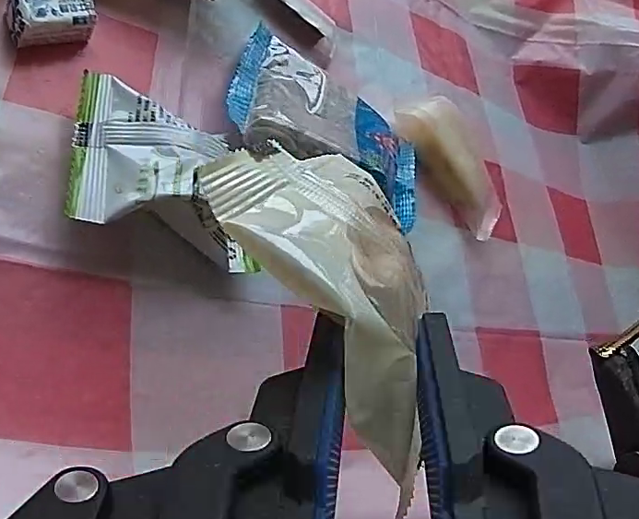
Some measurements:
How far off is the spot at (499, 83) from whoever took this picture in cm? Leave out the unit.
40.0
Which is farther out, the spot at (127, 340) or the spot at (269, 472)?
spot at (127, 340)
how far away is the spot at (474, 18) from the camera in this shot
Use cm. Leave out the unit.
41.0
Distance of the spot at (474, 18) relative to the spot at (269, 472) in cm? Leave out the unit.
41.7
Depth to the spot at (428, 175), please. Use cm. Leave out the unit.
30.0
What's the camera's distance to the spot at (71, 319) in cm? Leave out the unit.
16.6
how far away is the spot at (547, 137) from the camera in this shot
Use cm. Leave out the unit.
41.2
Can you estimate how far the spot at (547, 137) is from the spot at (71, 319) in cm? Leave out the unit.
37.1
